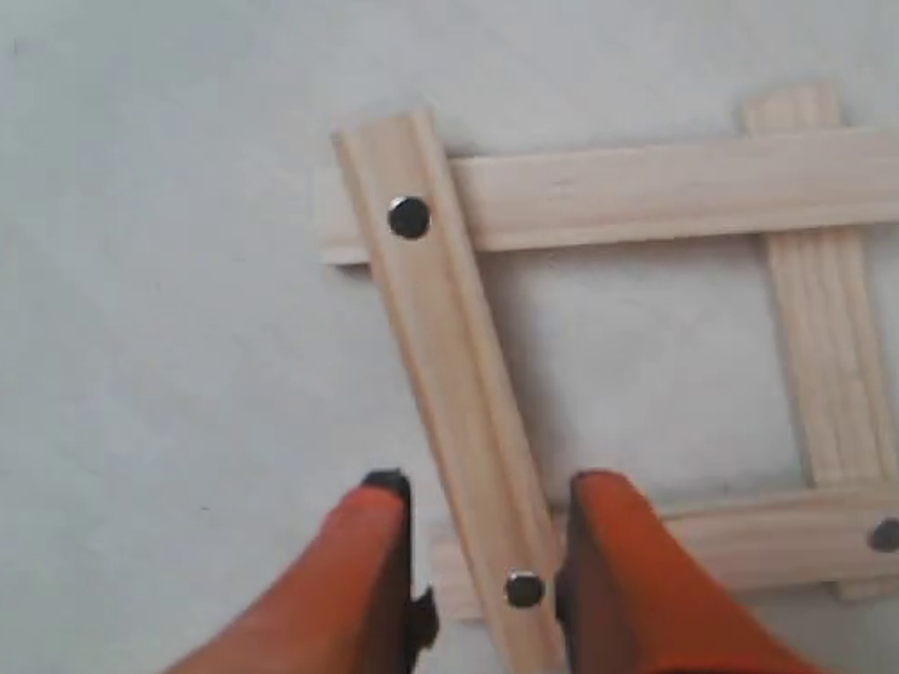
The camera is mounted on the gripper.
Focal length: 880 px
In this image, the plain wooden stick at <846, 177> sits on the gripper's right.
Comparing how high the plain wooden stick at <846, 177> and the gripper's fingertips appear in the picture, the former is higher.
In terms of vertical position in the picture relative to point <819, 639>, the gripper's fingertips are further up.
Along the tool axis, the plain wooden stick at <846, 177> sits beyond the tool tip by 6 centimetres.
